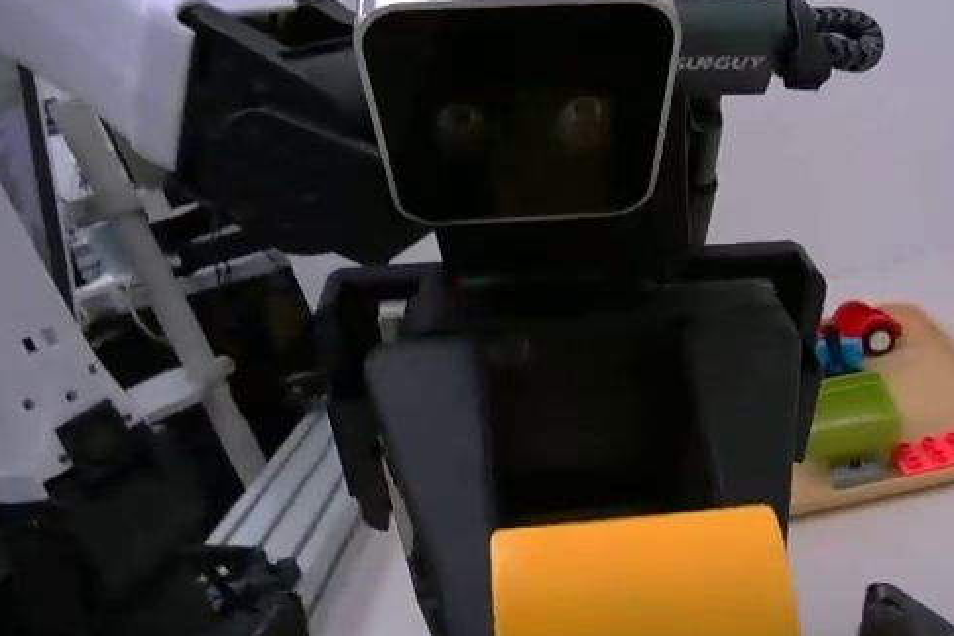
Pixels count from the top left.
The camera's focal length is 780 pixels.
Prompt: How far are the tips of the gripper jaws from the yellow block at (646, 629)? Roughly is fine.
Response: 2 centimeters

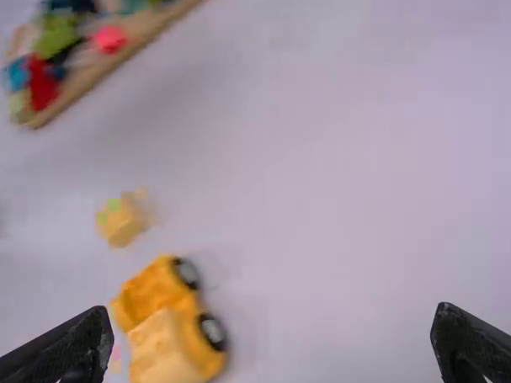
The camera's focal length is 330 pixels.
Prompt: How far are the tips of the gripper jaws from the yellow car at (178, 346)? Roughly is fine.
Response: 13 centimeters

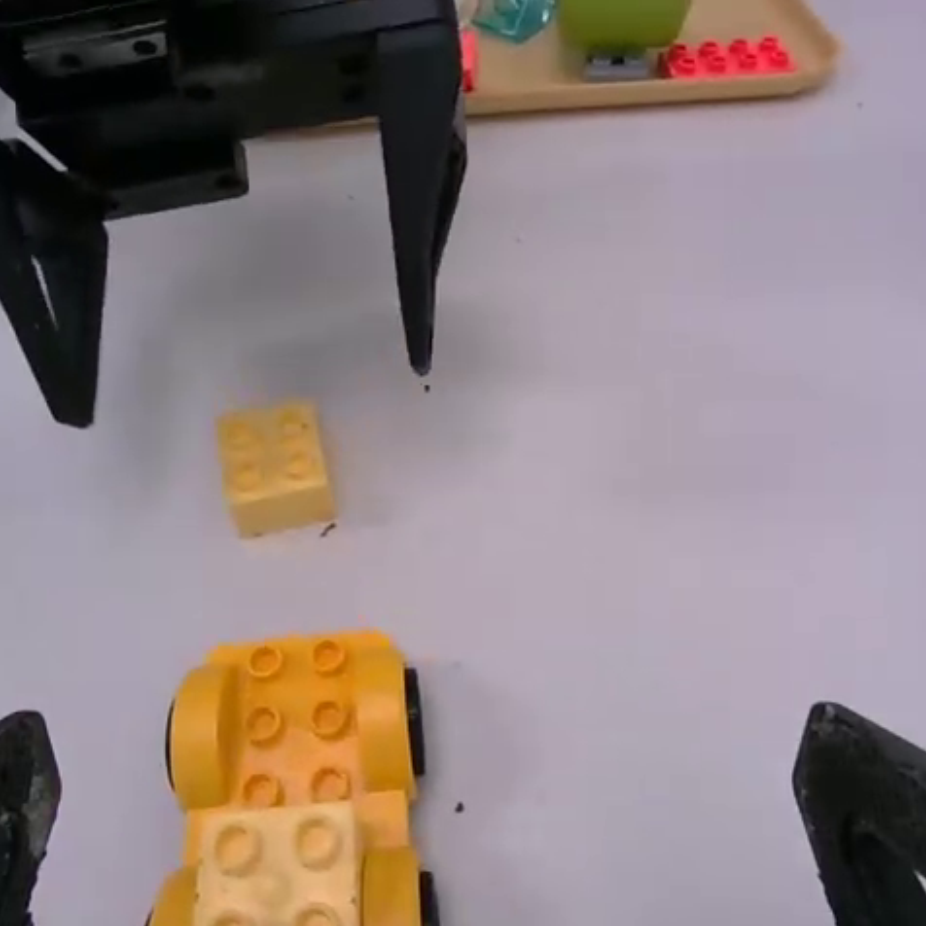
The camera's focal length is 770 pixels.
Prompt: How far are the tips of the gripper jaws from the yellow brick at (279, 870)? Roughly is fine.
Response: 8 centimeters

